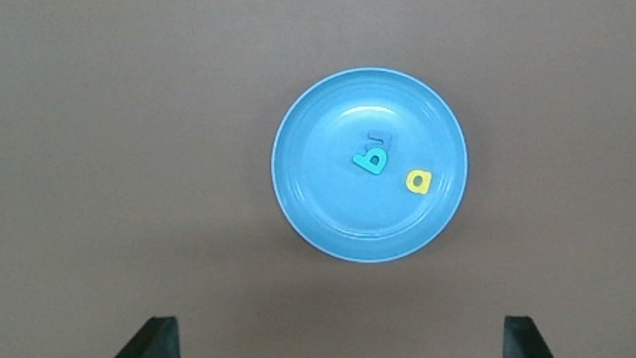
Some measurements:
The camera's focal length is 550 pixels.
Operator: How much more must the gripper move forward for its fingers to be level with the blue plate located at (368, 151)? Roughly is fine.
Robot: 40cm ahead.
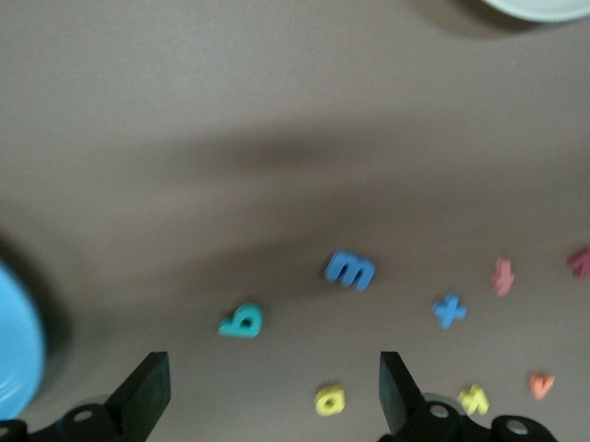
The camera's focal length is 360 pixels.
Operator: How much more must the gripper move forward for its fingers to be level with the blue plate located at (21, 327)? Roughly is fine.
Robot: 9cm ahead.
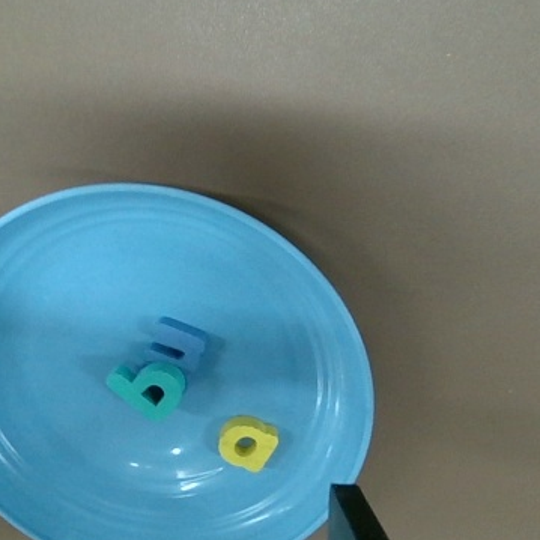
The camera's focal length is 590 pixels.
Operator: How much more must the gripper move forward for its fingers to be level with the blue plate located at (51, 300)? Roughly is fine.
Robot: 10cm ahead.
